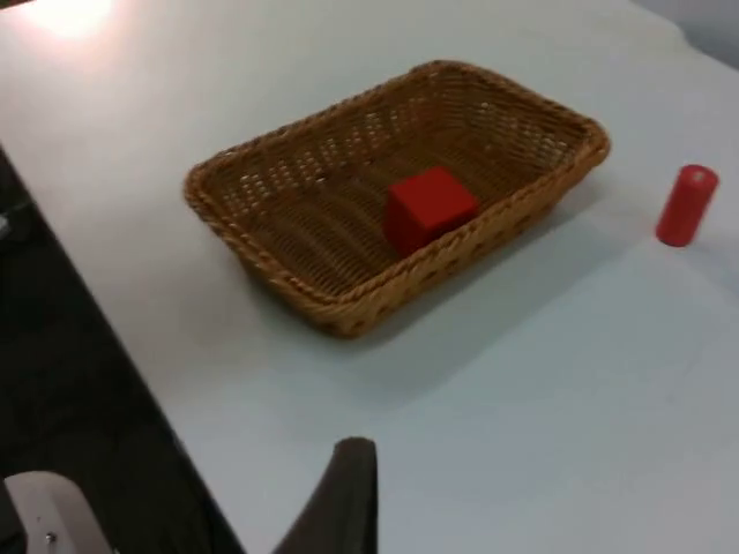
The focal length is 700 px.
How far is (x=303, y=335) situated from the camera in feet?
1.614

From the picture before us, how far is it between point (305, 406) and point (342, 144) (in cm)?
24.5

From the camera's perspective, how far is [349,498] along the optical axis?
0.093 metres

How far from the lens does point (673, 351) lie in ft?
1.603

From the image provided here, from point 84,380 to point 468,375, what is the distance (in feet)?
3.757

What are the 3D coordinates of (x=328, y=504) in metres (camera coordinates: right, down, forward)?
(-0.005, 0.027, 0.091)

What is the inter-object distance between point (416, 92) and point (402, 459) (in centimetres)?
34.6

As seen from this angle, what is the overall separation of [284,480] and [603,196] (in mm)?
367

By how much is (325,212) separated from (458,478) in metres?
0.248

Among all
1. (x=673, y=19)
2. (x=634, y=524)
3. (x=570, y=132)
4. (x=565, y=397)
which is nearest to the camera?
(x=634, y=524)

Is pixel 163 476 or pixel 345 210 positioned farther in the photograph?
pixel 163 476

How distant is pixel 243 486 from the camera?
41.3cm

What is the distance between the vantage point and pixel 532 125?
59.4cm

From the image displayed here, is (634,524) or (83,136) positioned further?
(83,136)

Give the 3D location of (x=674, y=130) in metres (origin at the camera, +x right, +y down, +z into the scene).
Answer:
(0.290, -0.157, 0.672)

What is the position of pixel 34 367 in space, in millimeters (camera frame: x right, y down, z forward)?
(-676, 143, 1438)

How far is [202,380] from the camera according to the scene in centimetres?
46.5

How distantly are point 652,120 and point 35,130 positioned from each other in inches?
22.87

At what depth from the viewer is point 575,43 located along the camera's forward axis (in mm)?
786

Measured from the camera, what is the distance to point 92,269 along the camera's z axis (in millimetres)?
534

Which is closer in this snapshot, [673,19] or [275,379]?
[275,379]

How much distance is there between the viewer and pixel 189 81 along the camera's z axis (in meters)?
0.718

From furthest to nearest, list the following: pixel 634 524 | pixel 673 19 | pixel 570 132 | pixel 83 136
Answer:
pixel 673 19
pixel 83 136
pixel 570 132
pixel 634 524
